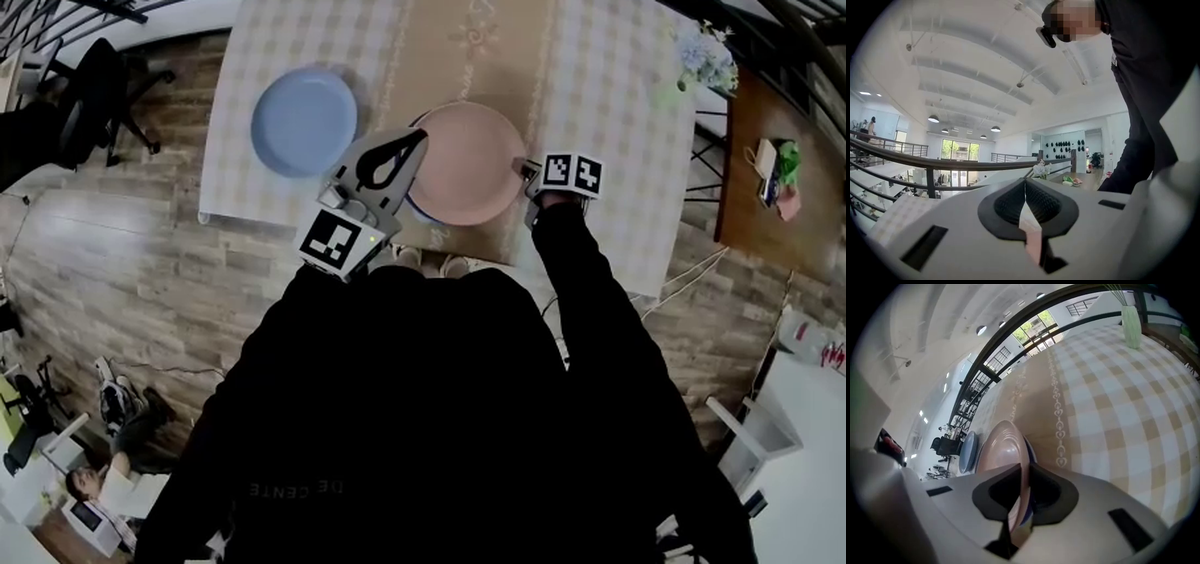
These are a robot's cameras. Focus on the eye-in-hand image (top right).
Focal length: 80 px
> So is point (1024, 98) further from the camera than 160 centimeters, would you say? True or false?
True
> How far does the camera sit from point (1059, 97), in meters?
About 3.035 meters
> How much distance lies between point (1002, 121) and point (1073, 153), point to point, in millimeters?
About 5175 millimeters
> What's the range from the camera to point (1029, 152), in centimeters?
About 456.1 centimeters
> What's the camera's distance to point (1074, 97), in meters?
About 2.562 meters
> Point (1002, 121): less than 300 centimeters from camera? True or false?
False
